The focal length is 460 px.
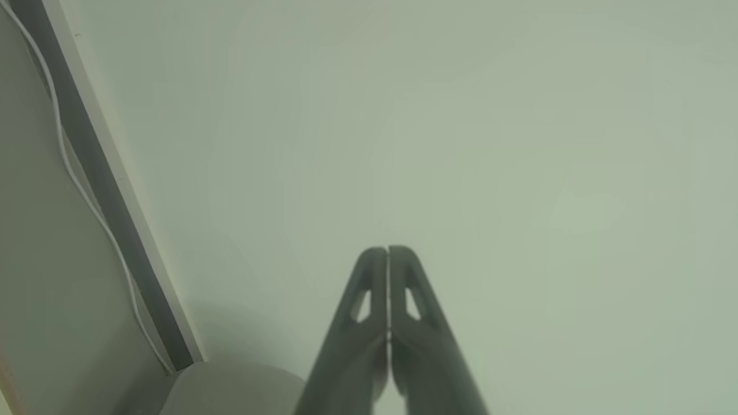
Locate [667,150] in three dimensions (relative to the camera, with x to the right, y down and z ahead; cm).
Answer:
(41.9, -8.1, 61.8)

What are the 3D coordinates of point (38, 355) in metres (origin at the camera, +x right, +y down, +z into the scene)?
(-0.437, 0.196, 0.616)

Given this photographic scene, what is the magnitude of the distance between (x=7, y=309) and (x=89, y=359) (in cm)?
17.1

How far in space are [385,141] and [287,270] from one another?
0.29 metres

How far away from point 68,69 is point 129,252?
30.6 centimetres

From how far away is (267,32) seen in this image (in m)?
0.61

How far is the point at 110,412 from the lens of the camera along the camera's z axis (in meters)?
0.74

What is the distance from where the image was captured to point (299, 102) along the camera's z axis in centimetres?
65.0

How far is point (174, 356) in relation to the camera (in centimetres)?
92.8

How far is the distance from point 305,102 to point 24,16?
38.2 centimetres

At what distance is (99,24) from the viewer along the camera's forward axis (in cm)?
63.1

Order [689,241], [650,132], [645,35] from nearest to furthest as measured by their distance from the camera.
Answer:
[645,35], [650,132], [689,241]

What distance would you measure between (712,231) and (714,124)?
17.6 cm

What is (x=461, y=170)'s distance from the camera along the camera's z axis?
2.203 ft

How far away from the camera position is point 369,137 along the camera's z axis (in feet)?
2.17

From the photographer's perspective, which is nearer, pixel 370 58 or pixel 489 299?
pixel 370 58

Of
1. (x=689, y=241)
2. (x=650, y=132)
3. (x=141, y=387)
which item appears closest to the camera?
(x=650, y=132)

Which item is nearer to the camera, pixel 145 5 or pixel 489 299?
pixel 145 5

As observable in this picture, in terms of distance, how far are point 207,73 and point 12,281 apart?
1.196ft

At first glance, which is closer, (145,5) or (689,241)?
(145,5)

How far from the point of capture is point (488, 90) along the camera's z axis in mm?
611

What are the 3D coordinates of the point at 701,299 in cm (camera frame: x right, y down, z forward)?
(56.1, 15.4, 72.7)

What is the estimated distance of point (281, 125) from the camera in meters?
0.67
